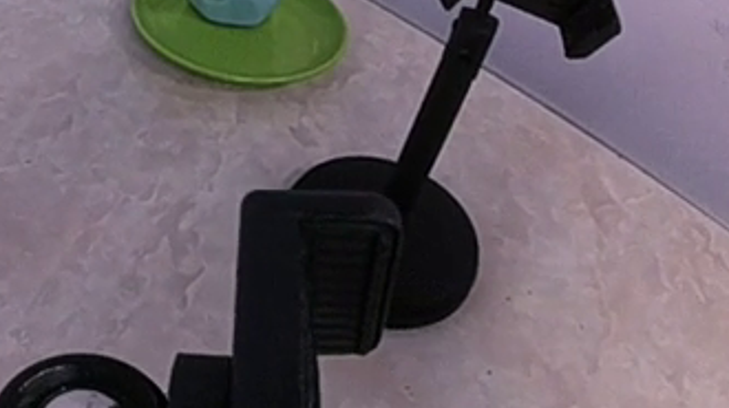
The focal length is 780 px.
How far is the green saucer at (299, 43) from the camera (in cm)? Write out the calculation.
Real size ≈ 14.5 cm
Edges: (134, 14), (344, 41)
Size in the image = √((344 - 134)² + (41 - 14)²) = 212 px
Distance = focal length · real size / size in the image = 780 · 14.5 / 212 = 53.3 cm
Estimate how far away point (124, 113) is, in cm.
45.4
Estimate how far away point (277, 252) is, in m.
0.110
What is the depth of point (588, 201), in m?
0.506
